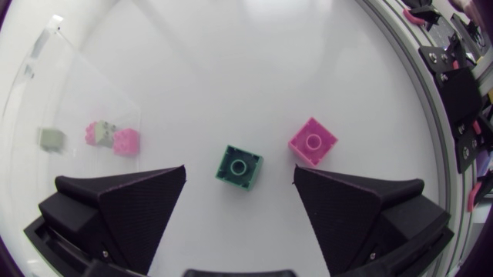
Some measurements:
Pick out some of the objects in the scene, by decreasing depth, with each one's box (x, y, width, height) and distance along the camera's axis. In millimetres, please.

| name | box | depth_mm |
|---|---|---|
| pink toy block | [85, 122, 12, 23] | 206 |
| light green toy block | [94, 121, 22, 27] | 188 |
| pink toy block | [112, 128, 27, 28] | 184 |
| dark green toy block | [216, 145, 47, 46] | 150 |
| pink toy block | [288, 118, 49, 48] | 139 |

